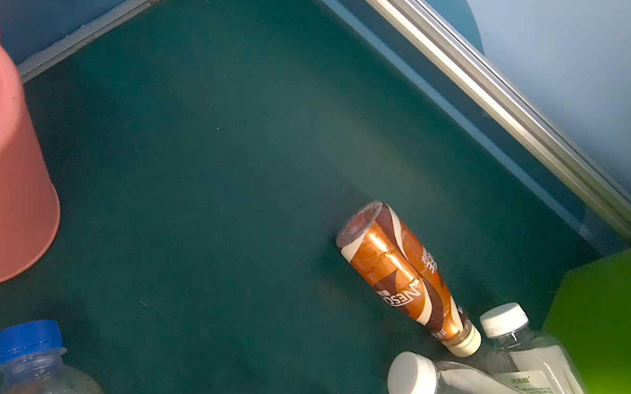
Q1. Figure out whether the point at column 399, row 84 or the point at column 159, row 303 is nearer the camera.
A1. Looking at the point at column 159, row 303 and the point at column 399, row 84, the camera sits closer to the point at column 159, row 303.

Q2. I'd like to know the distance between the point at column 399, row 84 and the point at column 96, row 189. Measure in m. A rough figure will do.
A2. A straight line from the point at column 399, row 84 to the point at column 96, row 189 would be 0.39 m long.

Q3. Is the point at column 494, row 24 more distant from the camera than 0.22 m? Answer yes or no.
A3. yes

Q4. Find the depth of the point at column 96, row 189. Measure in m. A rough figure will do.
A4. The point at column 96, row 189 has a depth from the camera of 0.26 m.

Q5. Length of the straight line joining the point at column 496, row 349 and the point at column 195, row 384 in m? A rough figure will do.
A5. The distance of the point at column 496, row 349 from the point at column 195, row 384 is about 0.29 m.

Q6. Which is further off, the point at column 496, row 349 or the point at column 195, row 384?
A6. Measured from the camera, the farther of the point at column 496, row 349 and the point at column 195, row 384 is the point at column 496, row 349.

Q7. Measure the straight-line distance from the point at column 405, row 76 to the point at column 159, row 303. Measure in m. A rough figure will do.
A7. The distance of the point at column 405, row 76 from the point at column 159, row 303 is about 0.42 m.

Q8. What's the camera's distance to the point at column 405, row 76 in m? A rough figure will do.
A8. From where the picture was taken, the point at column 405, row 76 is about 0.51 m away.

